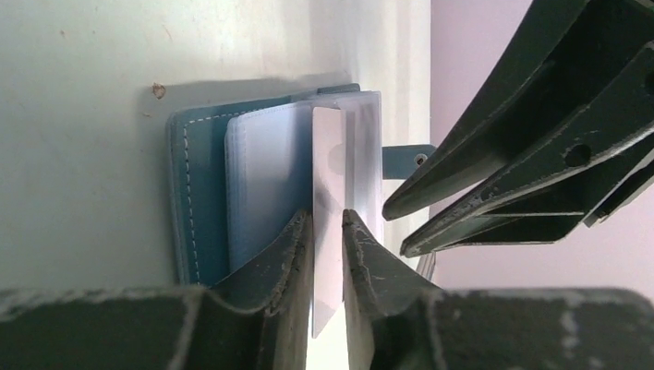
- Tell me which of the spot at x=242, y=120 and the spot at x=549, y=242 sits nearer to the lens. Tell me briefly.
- The nearer one is the spot at x=242, y=120.
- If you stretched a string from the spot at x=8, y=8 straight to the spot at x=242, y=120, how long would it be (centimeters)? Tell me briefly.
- Looks like 5.7 centimetres.
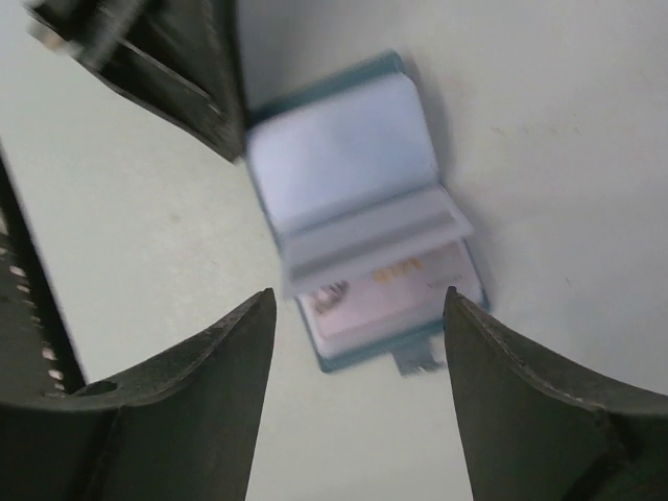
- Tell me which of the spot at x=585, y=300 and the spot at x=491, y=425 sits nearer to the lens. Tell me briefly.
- The nearer one is the spot at x=491, y=425.
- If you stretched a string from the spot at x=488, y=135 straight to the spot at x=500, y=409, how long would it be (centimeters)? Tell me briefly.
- Looks like 20.5 centimetres.
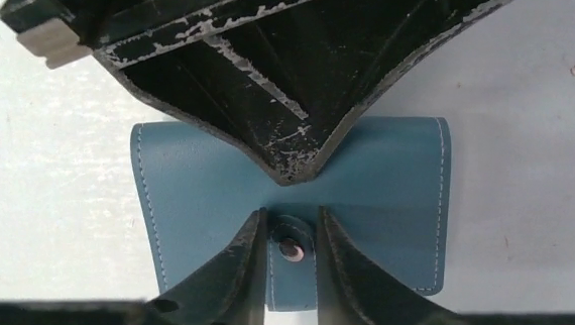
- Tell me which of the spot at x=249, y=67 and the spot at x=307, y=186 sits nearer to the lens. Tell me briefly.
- The nearer one is the spot at x=249, y=67.
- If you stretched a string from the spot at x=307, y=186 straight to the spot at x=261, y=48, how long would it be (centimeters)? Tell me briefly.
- Looks like 6.2 centimetres.
